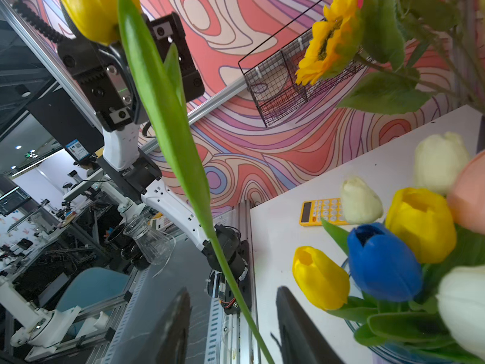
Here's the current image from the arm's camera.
Measured left/right from the fingertips, the yellow tulip @ x=420, y=221 sits 10 cm right.
